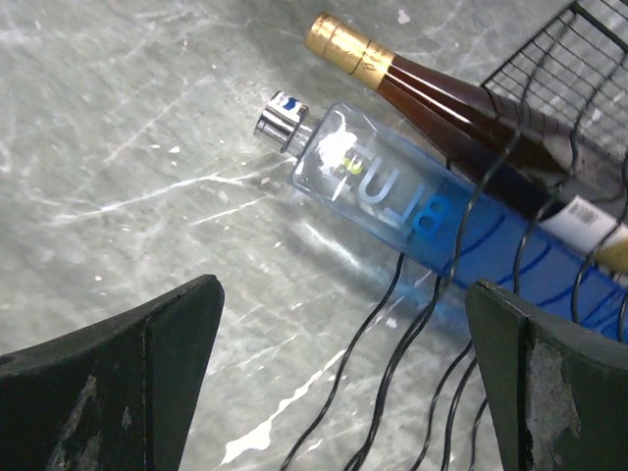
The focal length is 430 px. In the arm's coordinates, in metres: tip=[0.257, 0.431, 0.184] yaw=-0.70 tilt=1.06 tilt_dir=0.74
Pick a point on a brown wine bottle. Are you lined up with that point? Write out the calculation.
Brown wine bottle: at (466, 108)
Spot straight below the gripper: (299, 297)
Gap right in the image: about 0.106 m
Gap up in the image: about 0.131 m
Image right, in the arm's axes = (cos(yaw), sin(yaw)) = (cos(-0.70), sin(-0.70)) = (0.765, -0.644)
Image up, in the arm's axes = (-sin(yaw), cos(yaw)) = (0.644, 0.765)
Move = gap right * image right + gap up * image up = 0.106 * (0.765, -0.644) + 0.131 * (0.644, 0.765) = (0.165, 0.032) m
New position = tip + move = (0.257, 0.431) + (0.165, 0.032) = (0.422, 0.463) m
Distance to move = sqrt(0.165^2 + 0.032^2) = 0.168 m
Lined up (within 0.02 m)? 0.168 >= 0.02, so no
